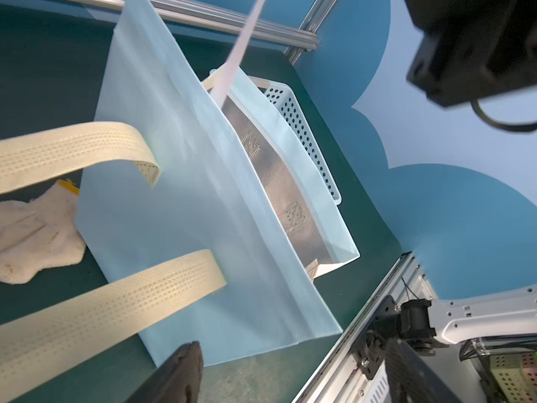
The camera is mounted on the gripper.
**What left-right and up-down translation of the end effector aligns it with the blue fabric seen at x=206, y=207, leaving depth alone?**
0.051 m to the left / 0.024 m up

**Along the tool's pointing axis, how far past the tip is the blue fabric seen at x=206, y=207?**
about 0.060 m

